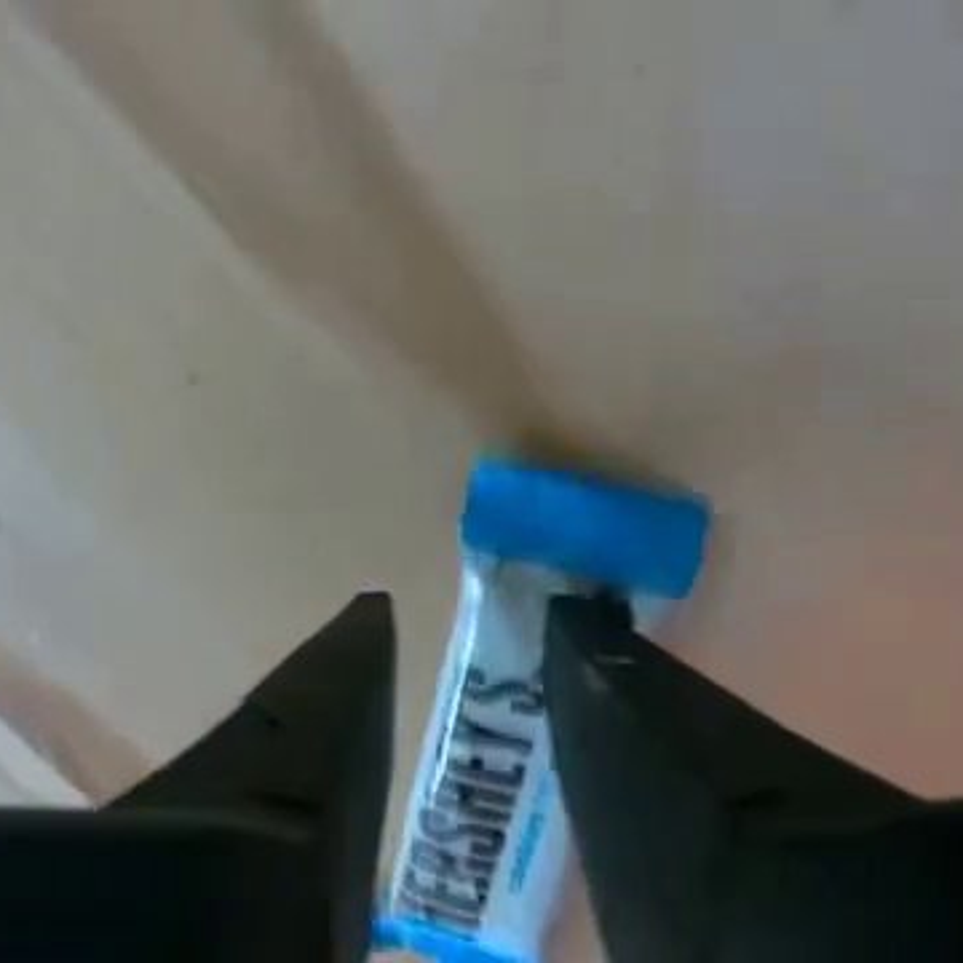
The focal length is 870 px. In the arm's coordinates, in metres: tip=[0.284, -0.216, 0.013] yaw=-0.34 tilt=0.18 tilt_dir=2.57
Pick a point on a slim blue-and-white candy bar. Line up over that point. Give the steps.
Slim blue-and-white candy bar: at (568, 533)
Where the gripper would land: (480, 629)
Gap right in the picture ≈ 0.011 m
Gap up in the picture ≈ 0.014 m
Picture right, in the arm's axes = (cos(yaw), sin(yaw)) = (cos(-0.34), sin(-0.34)) = (0.943, -0.333)
Picture up, in the arm's axes = (-sin(yaw), cos(yaw)) = (0.333, 0.943)
Move = gap right × picture right + gap up × picture up = 0.011 × (0.943, -0.333) + 0.014 × (0.333, 0.943) = (0.015, 0.010) m
New position = tip + move = (0.284, -0.216) + (0.015, 0.010) = (0.299, -0.206) m
Distance to move = √(0.015² + 0.010²) = 0.018 m
Lined up before the move (within 0.02 m)? 0.018 < 0.02, so yes
